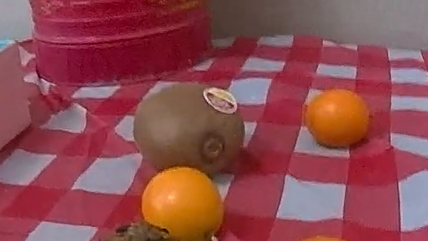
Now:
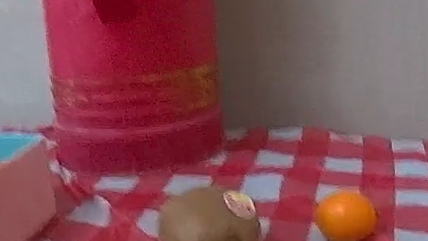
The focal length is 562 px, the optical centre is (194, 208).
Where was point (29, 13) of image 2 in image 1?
out of view
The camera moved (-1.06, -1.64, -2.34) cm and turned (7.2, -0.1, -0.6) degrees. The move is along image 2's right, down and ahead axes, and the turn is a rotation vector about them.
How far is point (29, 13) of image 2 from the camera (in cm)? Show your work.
In image 1: out of view, so can't triangulate
Depth by eye ~ 60.1 cm
